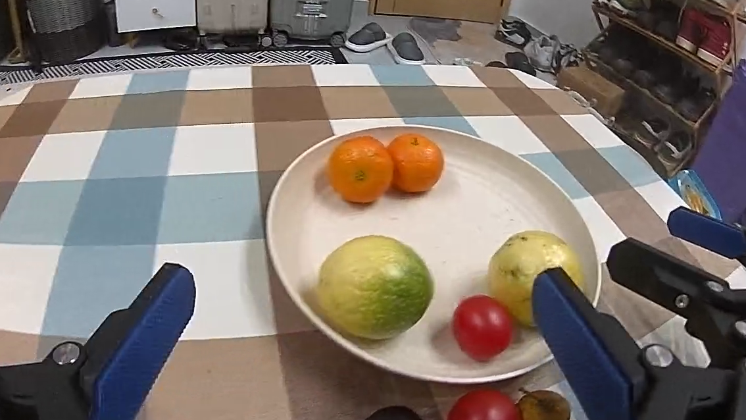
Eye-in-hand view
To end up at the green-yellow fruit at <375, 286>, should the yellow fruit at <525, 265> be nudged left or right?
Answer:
Left
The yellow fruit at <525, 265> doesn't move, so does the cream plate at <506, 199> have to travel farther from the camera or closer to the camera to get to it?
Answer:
Closer
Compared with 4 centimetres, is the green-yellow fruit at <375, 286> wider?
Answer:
Yes
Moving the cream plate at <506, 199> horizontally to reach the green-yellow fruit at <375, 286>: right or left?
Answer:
Left
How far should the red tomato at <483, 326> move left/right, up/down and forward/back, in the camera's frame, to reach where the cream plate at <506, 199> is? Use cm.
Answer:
5.8 centimetres right, then 5.5 centimetres up, then 13.2 centimetres forward
